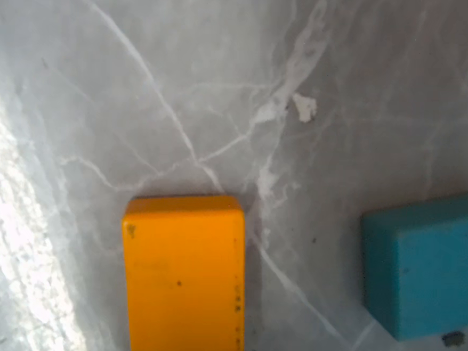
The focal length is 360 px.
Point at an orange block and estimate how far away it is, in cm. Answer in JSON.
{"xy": [183, 234], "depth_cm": 8.1}
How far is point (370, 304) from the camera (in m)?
0.10
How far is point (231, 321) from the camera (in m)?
0.09
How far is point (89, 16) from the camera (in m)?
0.09
